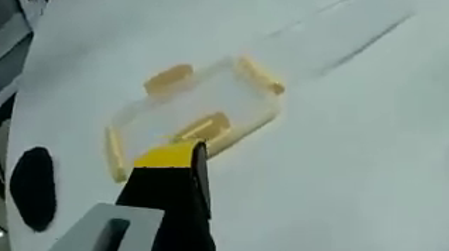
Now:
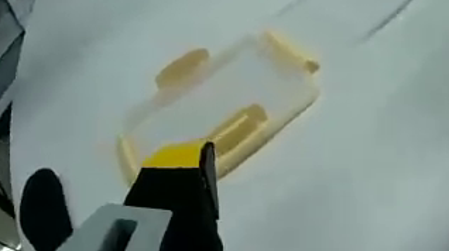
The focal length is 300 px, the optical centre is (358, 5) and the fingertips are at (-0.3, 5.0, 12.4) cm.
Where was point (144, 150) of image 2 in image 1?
[128, 142]
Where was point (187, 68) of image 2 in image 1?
[172, 79]
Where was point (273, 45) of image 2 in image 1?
[247, 68]
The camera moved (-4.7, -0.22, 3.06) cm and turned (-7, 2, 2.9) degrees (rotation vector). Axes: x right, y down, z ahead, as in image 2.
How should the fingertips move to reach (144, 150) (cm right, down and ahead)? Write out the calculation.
Same point in image 1: (128, 142)
Lens distortion: too large to triangulate
Depth by eye: about 18.9 cm
Right of the camera: about -18.7 cm
Down from the camera: about 12.8 cm
From the fingertips = (right, down, depth) - fingertips = (-18.7, 12.8, 18.9) - (-0.3, 5.0, 12.4) = (-18.4, 7.8, 6.5) cm
Is that point where the fingertips would close? no
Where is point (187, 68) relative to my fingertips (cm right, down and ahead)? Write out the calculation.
Same point in image 1: (172, 79)
Lens distortion: too large to triangulate
Depth by eye: about 24.1 cm
Right of the camera: about -15.9 cm
Down from the camera: about 5.9 cm
From the fingertips = (right, down, depth) - fingertips = (-15.9, 5.9, 24.1) - (-0.3, 5.0, 12.4) = (-15.6, 0.9, 11.7) cm
Is that point where the fingertips would close? no
